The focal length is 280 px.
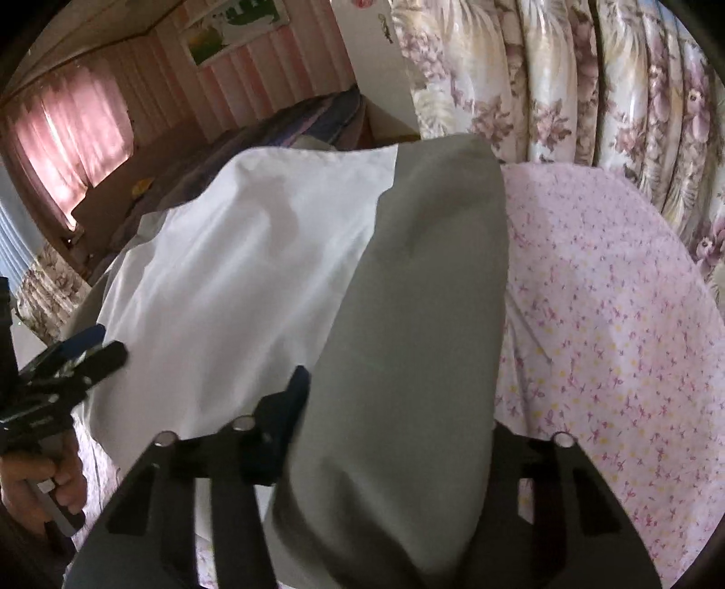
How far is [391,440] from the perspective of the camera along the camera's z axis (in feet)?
0.24

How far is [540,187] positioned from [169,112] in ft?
12.60

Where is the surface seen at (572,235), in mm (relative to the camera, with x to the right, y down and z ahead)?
(160, -48, 167)

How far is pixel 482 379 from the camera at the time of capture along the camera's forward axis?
0.09 meters

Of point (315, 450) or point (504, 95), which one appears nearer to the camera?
point (315, 450)

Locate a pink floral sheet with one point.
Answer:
(611, 317)

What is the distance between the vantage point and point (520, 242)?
17.6 cm

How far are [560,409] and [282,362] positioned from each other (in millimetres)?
148

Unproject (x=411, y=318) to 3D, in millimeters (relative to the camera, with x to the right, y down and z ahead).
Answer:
(17, 7, 100)

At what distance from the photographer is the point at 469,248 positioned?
4.85 inches

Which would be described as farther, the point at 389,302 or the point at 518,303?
the point at 518,303

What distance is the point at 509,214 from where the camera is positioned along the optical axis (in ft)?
0.65

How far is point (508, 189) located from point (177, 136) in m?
3.64

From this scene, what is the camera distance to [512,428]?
0.11 metres

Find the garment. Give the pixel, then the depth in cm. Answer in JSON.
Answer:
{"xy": [408, 362], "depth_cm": 9.0}

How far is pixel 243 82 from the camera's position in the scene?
2174mm

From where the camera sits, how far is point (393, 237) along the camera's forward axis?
0.13 meters

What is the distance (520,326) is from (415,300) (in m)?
0.08
